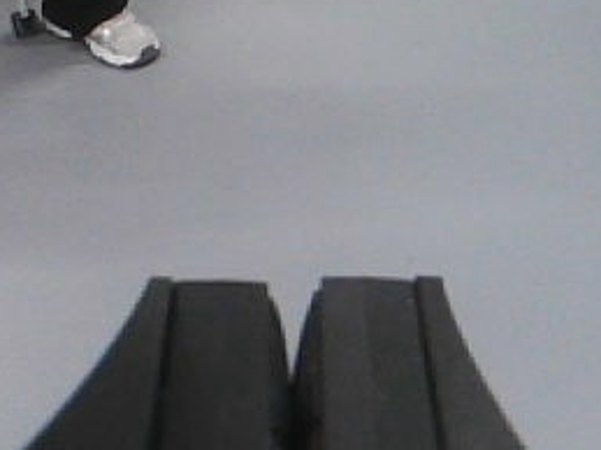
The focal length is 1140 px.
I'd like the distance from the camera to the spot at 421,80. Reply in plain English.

The spot at 421,80 sits 1.90 m from the camera.

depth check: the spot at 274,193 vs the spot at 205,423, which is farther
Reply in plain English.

Measured from the camera, the farther of the spot at 274,193 and the spot at 205,423 is the spot at 274,193.

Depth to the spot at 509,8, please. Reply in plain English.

The spot at 509,8 appears at a camera distance of 2.07 m.

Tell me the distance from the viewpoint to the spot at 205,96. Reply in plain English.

In this image, the depth of the spot at 205,96 is roughly 1.90 m.

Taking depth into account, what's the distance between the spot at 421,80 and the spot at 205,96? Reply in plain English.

The straight-line distance between the spot at 421,80 and the spot at 205,96 is 0.36 m.

